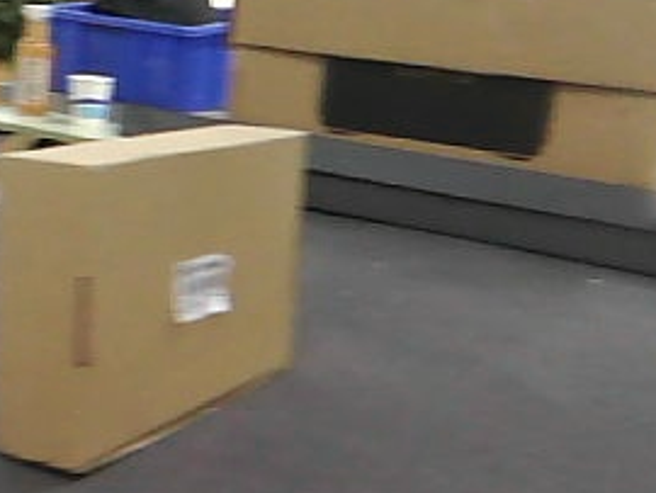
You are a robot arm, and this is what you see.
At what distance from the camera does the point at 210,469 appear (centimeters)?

Close to 58.9 centimeters.

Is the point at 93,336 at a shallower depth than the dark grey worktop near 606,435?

yes

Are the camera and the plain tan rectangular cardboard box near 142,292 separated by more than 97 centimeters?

no

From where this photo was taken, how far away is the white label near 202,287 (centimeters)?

Somewhere near 60.6 centimeters.

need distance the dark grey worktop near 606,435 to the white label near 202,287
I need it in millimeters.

About 249 millimeters, straight-line.

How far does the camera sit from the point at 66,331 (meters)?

It's about 0.525 meters away.

